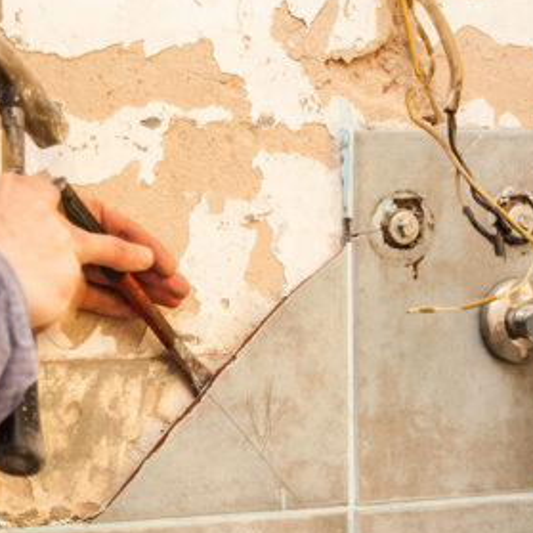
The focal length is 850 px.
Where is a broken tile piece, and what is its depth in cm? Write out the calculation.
Pixel: (262, 421)
Endpoints: (174, 516), (346, 260)
Size in the image = √((346 - 174)² + (516 - 260)²) = 308 px
Real size ≈ 23.1 cm
Depth = focal length × real size / size in the image = 850 × 23.1 / 308 = 63.8 cm
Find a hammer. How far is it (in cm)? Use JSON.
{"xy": [50, 130], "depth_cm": 57.5}
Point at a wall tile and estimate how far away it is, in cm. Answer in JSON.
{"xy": [446, 354], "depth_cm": 65.6}
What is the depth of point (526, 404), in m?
0.67
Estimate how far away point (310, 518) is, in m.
0.64
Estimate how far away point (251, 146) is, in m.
0.64
